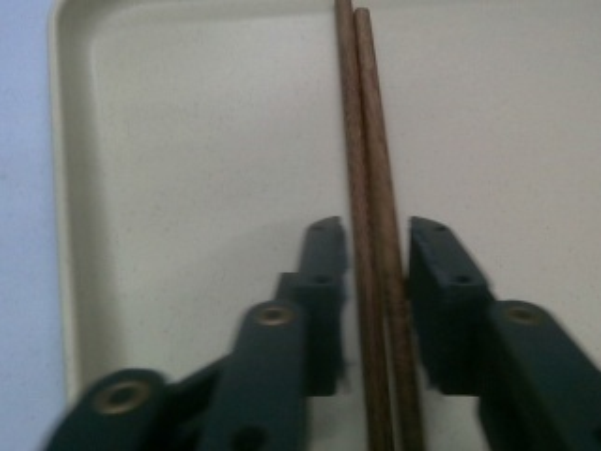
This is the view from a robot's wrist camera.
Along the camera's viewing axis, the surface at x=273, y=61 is 152 mm out.
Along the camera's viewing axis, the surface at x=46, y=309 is 108 mm out.
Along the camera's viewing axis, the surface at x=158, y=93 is 140 mm out.
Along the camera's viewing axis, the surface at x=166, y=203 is 122 mm out.
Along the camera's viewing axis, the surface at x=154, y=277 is 112 mm out.
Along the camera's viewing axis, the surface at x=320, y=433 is 86 mm out.
